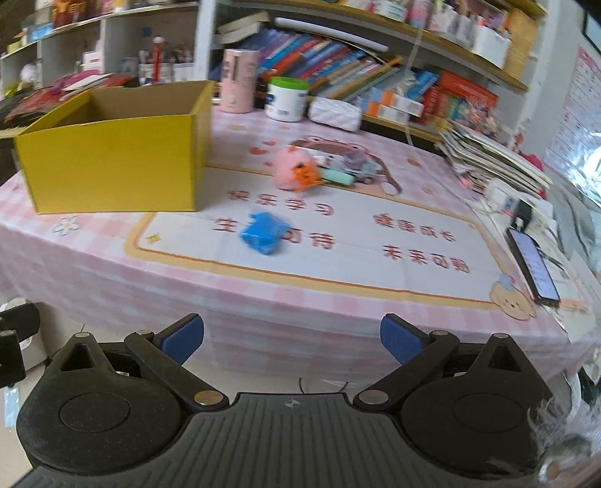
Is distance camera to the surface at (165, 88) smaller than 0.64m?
yes
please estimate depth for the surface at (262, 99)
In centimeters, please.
68.3cm
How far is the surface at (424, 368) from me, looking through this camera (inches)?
2.6in
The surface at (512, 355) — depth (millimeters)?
63mm
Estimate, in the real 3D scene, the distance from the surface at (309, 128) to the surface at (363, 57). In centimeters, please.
29.9cm
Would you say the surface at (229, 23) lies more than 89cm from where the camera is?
no
